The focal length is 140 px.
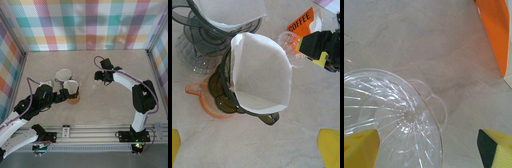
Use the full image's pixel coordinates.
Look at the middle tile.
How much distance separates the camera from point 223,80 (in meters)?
0.154

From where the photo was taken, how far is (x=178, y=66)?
0.922 ft

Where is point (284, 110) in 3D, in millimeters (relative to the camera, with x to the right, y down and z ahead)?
(82, 79, 409)

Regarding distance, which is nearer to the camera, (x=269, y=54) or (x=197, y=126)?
(x=269, y=54)

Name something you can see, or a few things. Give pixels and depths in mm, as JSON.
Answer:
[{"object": "orange cup", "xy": [207, 105], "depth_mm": 280}, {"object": "dark smoky dripper", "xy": [219, 92], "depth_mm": 223}, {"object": "white paper coffee filter", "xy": [263, 75], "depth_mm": 216}]

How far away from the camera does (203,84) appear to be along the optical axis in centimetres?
23.0

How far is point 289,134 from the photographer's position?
396 mm

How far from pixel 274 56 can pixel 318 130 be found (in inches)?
14.81

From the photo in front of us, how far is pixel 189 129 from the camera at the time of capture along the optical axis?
0.262 m

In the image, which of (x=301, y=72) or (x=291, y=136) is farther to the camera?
(x=301, y=72)

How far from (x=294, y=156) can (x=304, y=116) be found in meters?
0.125

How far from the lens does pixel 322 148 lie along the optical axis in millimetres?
90

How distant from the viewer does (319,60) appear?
1.130 feet

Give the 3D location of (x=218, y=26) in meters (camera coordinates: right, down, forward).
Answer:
(-0.044, -0.068, 0.159)

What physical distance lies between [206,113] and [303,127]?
0.302m

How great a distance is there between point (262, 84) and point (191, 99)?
0.161 metres

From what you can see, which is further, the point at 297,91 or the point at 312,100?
the point at 312,100

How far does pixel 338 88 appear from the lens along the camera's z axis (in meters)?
0.609
